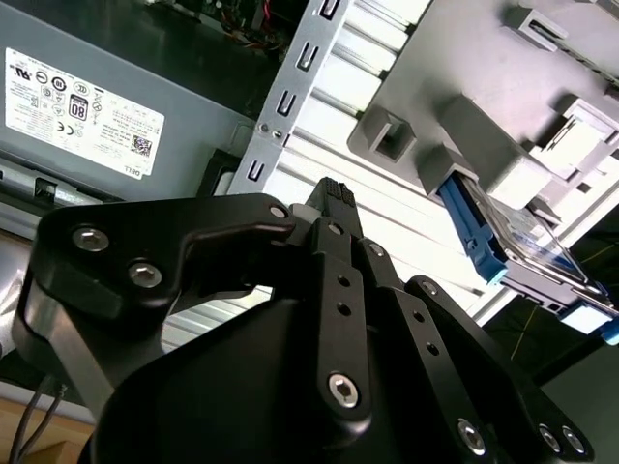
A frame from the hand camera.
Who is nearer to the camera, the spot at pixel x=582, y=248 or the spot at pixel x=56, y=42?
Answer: The spot at pixel x=56, y=42
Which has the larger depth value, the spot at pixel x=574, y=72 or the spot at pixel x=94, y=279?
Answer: The spot at pixel x=574, y=72
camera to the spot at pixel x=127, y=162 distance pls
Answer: Roughly 0.209 m
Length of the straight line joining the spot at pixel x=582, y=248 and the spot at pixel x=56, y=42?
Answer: Roughly 1.625 m
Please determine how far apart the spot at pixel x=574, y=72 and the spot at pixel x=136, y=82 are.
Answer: Roughly 0.334 m
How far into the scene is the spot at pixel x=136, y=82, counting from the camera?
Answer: Roughly 0.185 m
